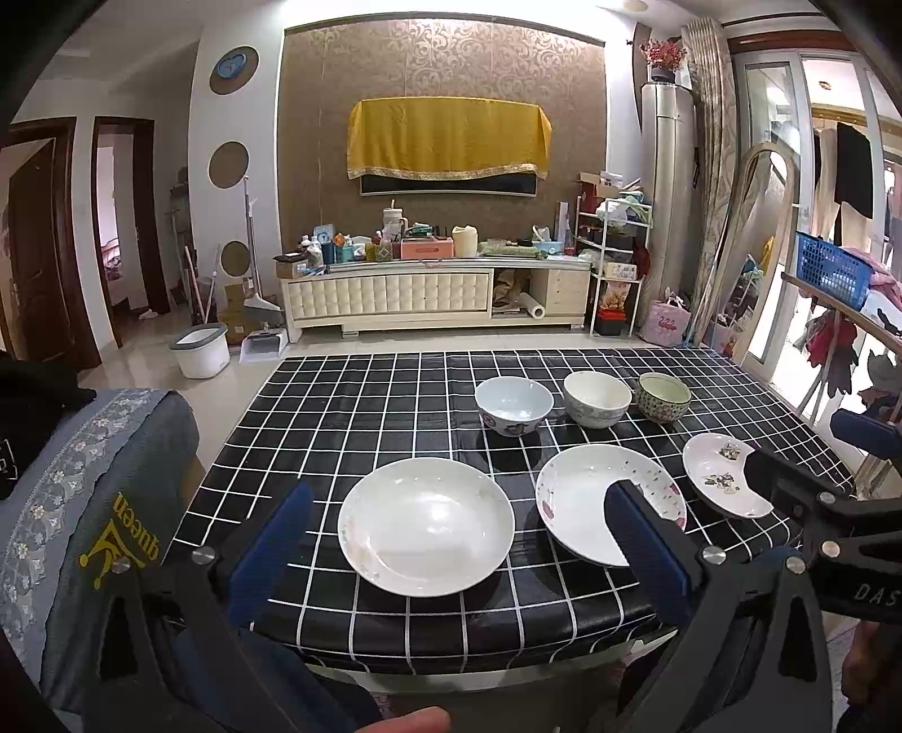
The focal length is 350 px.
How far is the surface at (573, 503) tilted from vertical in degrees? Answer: About 84°.
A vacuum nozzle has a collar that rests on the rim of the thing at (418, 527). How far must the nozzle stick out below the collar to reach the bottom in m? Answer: About 0.022 m.
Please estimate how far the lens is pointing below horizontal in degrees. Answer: About 28°.
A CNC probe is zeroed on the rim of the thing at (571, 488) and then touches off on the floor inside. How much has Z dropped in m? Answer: About 0.029 m.
